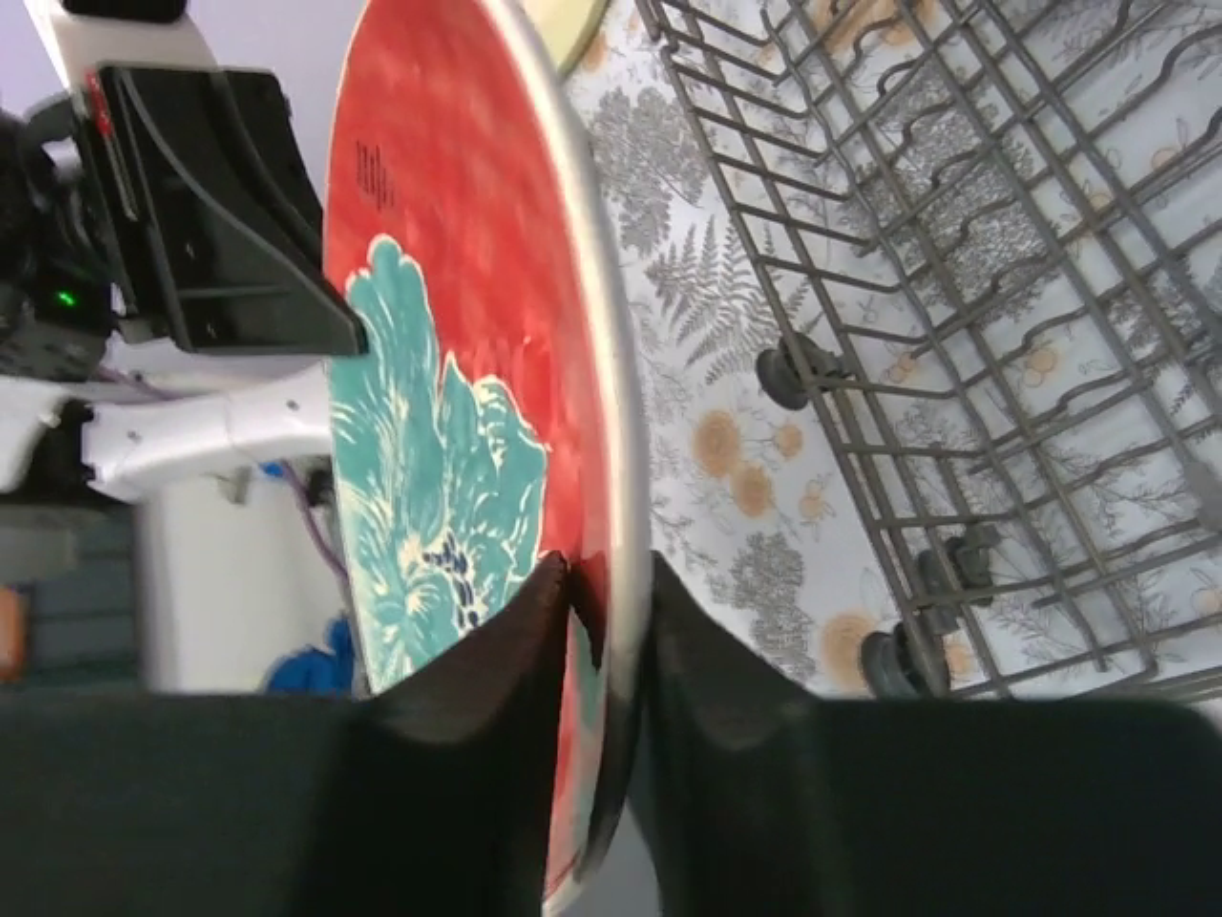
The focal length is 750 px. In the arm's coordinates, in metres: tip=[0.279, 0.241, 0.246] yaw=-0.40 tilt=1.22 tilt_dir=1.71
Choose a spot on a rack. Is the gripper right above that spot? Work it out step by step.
Rack: pixel (982, 180)
Going straight down, the gripper lands at: (1100, 540)
Offset right in the image ≈ -0.038 m
Offset up in the image ≈ 0.152 m
Image right, in the arm's axes = (cos(yaw), sin(yaw)) = (cos(-0.40), sin(-0.40)) = (0.921, -0.389)
Image up, in the arm's axes = (-sin(yaw), cos(yaw)) = (0.389, 0.921)
Move = offset right · image right + offset up · image up = -0.038 · (0.921, -0.389) + 0.152 · (0.389, 0.921) = (0.024, 0.155) m
Target = tip + move = (0.279, 0.241) + (0.024, 0.155) = (0.303, 0.396) m
Length of the move = √(0.024² + 0.155²) = 0.157 m
Lined up (within 0.02 m)? 0.157 ≥ 0.02, so no
